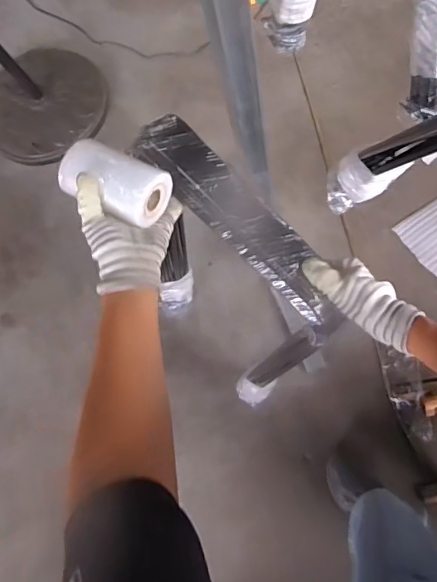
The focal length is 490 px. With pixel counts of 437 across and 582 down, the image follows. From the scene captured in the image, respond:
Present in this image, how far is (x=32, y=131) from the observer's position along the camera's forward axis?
1.481m

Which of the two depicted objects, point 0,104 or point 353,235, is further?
point 0,104

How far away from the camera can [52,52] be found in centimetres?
153.6

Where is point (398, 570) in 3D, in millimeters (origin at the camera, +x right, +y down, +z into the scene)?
(223, 329, 686)

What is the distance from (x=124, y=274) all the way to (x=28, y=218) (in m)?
1.072

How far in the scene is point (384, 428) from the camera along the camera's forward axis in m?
1.254

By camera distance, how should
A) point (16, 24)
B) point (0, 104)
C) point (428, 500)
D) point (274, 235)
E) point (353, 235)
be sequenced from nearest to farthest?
1. point (274, 235)
2. point (428, 500)
3. point (353, 235)
4. point (0, 104)
5. point (16, 24)

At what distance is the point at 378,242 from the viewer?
1350 millimetres

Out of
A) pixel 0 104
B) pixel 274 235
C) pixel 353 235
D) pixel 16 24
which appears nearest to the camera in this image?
pixel 274 235

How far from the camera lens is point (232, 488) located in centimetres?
135.6

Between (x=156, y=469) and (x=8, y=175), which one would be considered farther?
(x=8, y=175)

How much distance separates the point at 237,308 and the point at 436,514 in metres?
0.637

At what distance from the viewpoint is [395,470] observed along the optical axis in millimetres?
1239

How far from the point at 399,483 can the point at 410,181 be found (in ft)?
2.508

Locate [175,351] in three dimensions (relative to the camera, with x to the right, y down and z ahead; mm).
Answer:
(-112, 142, 1354)

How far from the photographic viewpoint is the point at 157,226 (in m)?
0.515

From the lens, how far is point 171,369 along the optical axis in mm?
1352

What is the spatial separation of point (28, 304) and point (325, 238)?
0.851 metres

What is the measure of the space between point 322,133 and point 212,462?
961 millimetres

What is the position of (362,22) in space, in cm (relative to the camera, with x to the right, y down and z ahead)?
(52.2, -96.9, 159.1)

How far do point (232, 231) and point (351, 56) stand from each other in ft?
3.985

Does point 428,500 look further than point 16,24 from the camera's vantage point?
No

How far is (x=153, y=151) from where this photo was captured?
1.871ft
